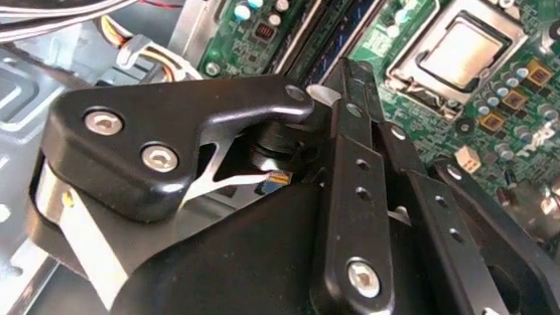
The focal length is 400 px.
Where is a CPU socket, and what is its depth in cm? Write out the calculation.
Location: (466, 41)
Edges: (414, 98), (498, 6)
Size in pixels = √((498 - 414)² + (98 - 6)²) = 125 px
Actual size ≈ 6.7 cm
Distance from the camera = focal length × actual size / size in pixels = 400 × 6.7 / 125 = 21.4 cm
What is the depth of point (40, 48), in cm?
17.2
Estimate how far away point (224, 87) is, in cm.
10.3
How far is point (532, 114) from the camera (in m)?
0.24
